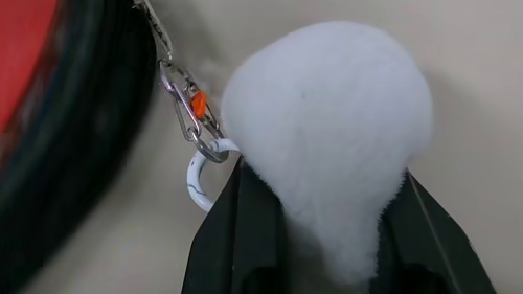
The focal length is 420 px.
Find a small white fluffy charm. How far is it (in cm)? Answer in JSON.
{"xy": [326, 111], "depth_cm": 6.5}
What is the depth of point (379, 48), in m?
0.07
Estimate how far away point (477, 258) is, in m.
0.06
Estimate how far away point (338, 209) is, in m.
0.06
